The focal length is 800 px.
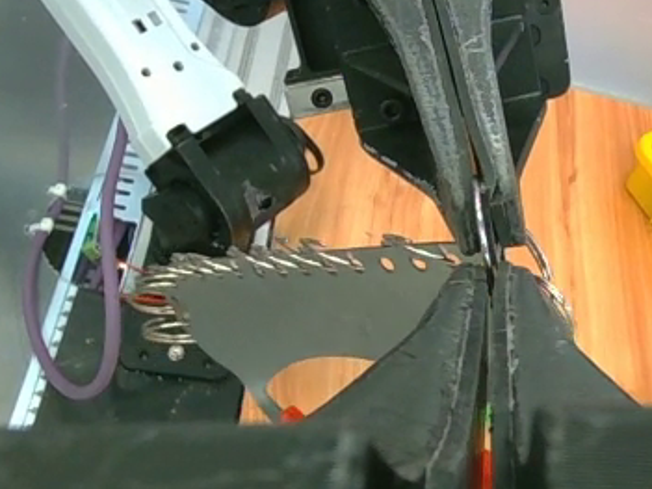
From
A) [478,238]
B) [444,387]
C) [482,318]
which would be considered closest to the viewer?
[444,387]

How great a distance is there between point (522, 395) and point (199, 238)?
41.8 cm

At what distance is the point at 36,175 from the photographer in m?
0.61

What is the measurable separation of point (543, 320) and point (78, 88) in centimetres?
60.2

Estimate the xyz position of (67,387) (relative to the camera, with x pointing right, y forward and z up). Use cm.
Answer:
(-14.5, 50.4, -8.1)

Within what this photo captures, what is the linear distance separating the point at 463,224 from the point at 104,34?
36.3 centimetres

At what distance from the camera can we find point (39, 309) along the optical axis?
56.5 cm

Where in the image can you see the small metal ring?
(547,276)

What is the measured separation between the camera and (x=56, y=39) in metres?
0.68

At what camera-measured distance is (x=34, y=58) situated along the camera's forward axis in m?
0.66

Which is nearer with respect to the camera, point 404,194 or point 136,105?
point 136,105

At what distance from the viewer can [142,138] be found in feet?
1.58

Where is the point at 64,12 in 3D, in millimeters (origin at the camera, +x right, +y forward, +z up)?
(-143, 474, 130)

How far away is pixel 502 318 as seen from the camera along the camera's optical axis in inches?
4.47

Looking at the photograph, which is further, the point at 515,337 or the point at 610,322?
the point at 610,322

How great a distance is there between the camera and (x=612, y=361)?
62.1 cm

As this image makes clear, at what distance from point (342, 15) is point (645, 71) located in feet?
2.30

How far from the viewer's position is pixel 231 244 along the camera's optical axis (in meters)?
0.49
